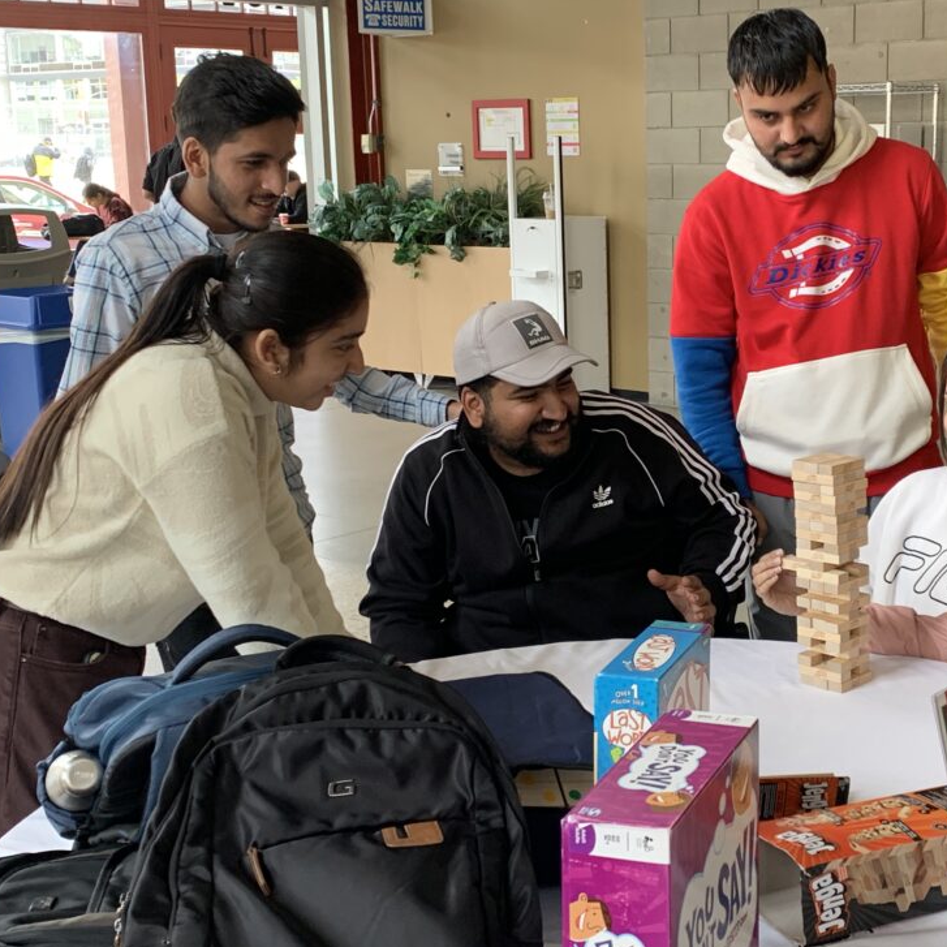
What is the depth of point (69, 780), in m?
1.242
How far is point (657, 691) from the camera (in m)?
1.250
